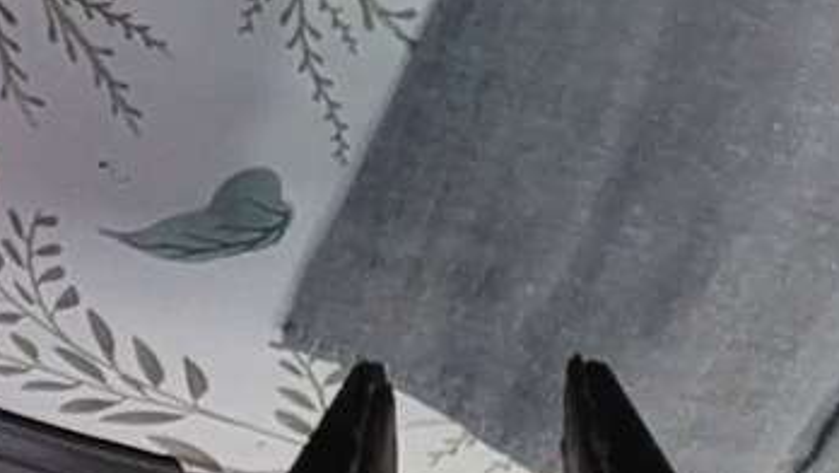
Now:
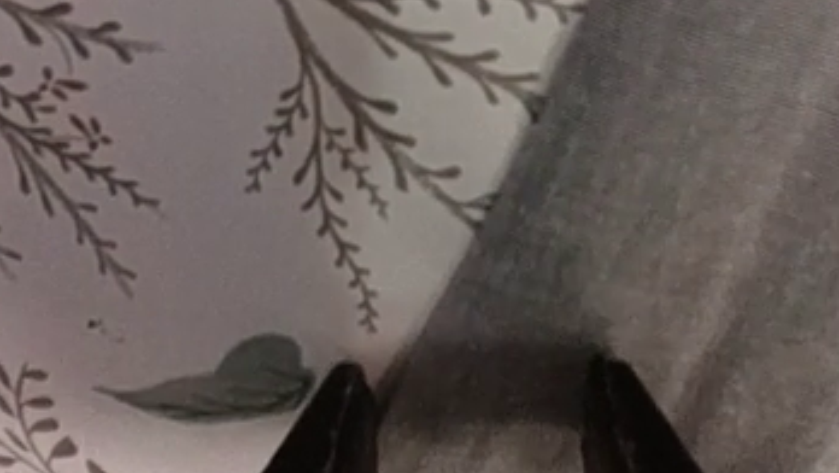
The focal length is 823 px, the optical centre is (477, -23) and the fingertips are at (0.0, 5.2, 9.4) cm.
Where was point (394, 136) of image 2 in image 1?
out of view
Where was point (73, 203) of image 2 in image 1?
[93, 49]
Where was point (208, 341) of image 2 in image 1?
[202, 177]
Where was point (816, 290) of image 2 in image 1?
[697, 119]
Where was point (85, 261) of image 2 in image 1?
[100, 103]
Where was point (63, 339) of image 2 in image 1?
[75, 181]
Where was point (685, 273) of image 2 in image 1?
[584, 101]
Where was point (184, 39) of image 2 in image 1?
out of view
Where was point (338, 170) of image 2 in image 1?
[317, 11]
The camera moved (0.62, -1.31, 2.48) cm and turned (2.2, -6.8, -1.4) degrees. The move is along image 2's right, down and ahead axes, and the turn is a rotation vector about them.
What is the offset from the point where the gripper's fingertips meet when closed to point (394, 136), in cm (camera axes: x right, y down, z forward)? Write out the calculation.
Same point in image 1: out of view, so can't triangulate
Depth ≈ 8.4 cm
Right of the camera = (x − centre x) × depth / focal length = (394 − 477) × 8.4 / 823 = -0.8 cm
Down from the camera = (y − centre y) × depth / focal length = (136 − (-23)) × 8.4 / 823 = 1.6 cm
Offset = (right, down, depth) − fingertips = (-0.8, 1.6, 8.4) − (0.0, 5.2, 9.4) = (-0.8, -3.6, -1.0) cm
Would the fingertips close on that exact spot? no
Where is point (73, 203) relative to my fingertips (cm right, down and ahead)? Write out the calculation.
Same point in image 1: (93, 49)
Lens distortion: too large to triangulate
Depth ≈ 8.2 cm
Right of the camera ≈ -4.5 cm
Down from the camera ≈ 2.5 cm
Offset = (right, down, depth) − fingertips = (-4.5, 2.5, 8.2) − (0.0, 5.2, 9.4) = (-4.5, -2.7, -1.2) cm
Would the fingertips close on that exact spot? no
